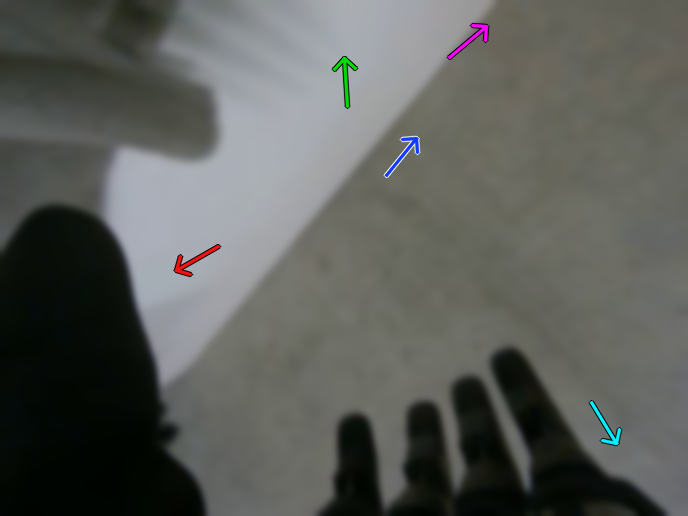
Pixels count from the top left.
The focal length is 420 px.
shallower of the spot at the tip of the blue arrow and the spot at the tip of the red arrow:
The spot at the tip of the red arrow.
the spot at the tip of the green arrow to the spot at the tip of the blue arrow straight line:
279 millimetres.
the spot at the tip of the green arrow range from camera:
430 millimetres.
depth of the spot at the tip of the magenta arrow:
623 millimetres.
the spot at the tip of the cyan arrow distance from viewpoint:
618 millimetres.
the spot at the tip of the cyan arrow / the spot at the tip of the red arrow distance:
670 millimetres.
